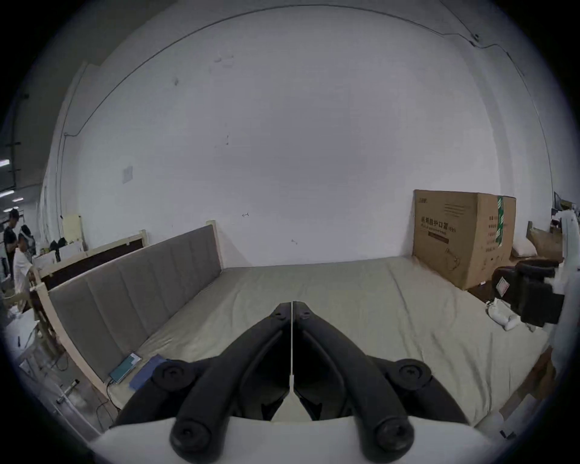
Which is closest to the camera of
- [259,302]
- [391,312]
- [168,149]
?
[391,312]

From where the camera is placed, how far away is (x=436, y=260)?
81.7 centimetres

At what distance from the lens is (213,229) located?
3.947 feet

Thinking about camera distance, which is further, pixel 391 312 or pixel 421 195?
pixel 421 195

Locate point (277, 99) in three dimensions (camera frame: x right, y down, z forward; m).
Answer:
(-0.089, -0.954, 0.984)

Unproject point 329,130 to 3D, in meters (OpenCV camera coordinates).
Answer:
(0.265, -0.693, 1.014)

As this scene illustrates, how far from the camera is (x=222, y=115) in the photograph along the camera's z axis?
1.034 m

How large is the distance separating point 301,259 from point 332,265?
228 mm

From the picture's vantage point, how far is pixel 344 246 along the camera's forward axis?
3.866 feet

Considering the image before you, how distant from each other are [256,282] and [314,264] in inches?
16.68

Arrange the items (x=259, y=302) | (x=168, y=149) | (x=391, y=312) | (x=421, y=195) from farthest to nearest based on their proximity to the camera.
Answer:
(x=168, y=149) → (x=421, y=195) → (x=259, y=302) → (x=391, y=312)

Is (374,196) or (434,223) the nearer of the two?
(434,223)

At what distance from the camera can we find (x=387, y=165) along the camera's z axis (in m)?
1.027

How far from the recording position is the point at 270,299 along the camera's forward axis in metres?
0.800

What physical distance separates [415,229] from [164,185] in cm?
206.3

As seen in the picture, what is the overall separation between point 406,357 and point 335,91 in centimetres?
150.8

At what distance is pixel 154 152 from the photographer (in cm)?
111.8

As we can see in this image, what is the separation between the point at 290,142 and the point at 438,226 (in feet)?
3.609

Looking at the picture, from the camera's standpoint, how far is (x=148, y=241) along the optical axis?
130.8 centimetres

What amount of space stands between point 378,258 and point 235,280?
3.366ft

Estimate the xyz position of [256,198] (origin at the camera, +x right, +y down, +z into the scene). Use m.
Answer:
(-0.237, -0.235, 1.159)

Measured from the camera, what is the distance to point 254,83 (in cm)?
95.9

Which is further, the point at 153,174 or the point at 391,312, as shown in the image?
the point at 153,174
